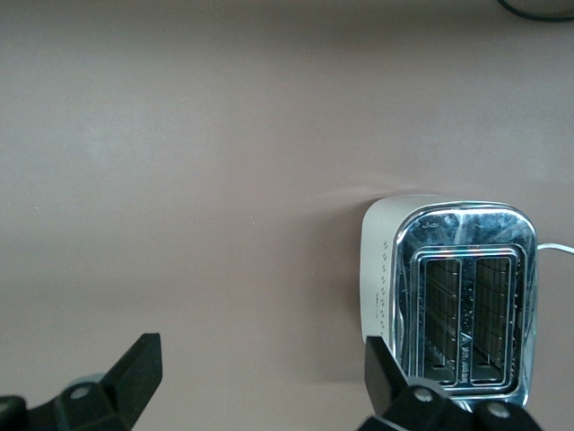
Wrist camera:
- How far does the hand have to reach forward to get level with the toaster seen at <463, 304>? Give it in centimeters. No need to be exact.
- Roughly 19 centimeters
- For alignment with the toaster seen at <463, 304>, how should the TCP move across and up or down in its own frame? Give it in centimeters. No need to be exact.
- Right 19 centimeters, down 5 centimeters
